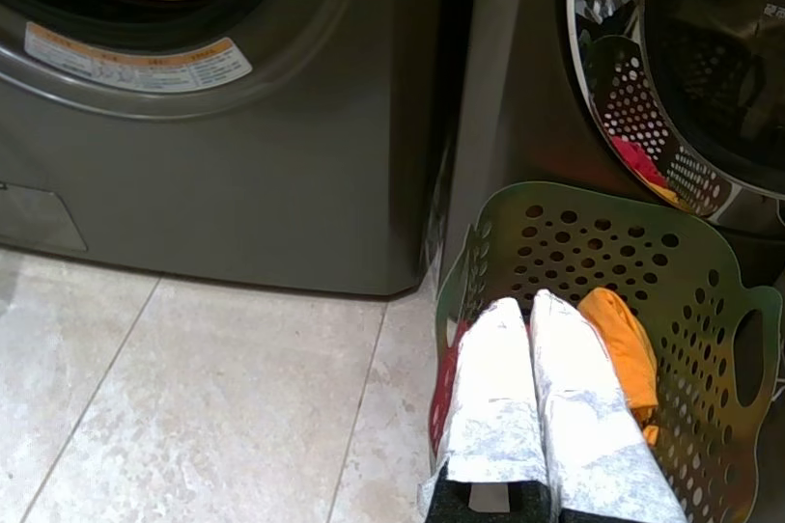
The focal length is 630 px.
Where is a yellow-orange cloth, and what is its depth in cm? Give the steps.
Location: (621, 332)
Opposite edges: (595, 289), (656, 407)
Size in pixels = sqrt((656 - 595)^2 + (407 - 289)^2) = 133 px
Physical size ≈ 15.7 cm
Depth = focal length * physical size / size in pixels = 630 * 15.7 / 133 = 74.4 cm
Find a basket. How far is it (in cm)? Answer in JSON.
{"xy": [561, 238], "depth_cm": 72.6}
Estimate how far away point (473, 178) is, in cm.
71.8
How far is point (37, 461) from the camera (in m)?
0.749
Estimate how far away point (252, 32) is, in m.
0.631
